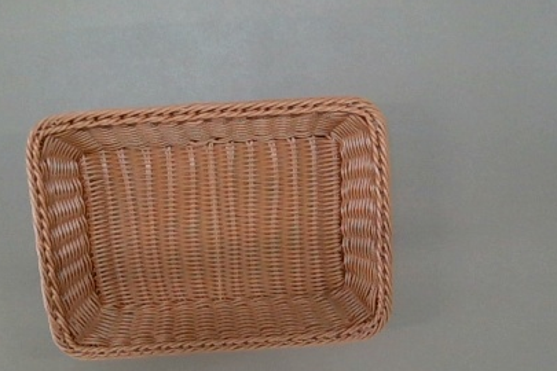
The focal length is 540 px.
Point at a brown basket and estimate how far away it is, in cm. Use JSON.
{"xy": [202, 227], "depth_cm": 57.4}
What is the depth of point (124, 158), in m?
0.56
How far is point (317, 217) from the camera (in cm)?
57.6
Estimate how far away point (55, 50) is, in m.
0.54
